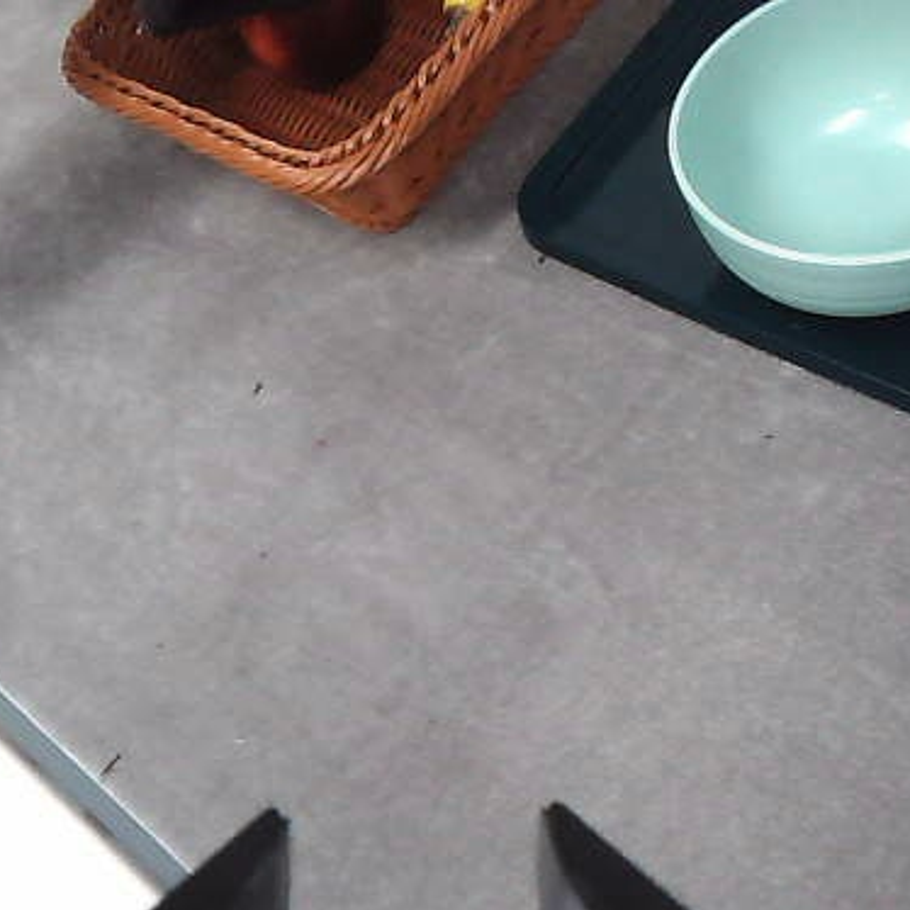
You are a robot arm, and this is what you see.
Distance from the fingertips to the teal bowl at x=872, y=147: 14.1 inches.
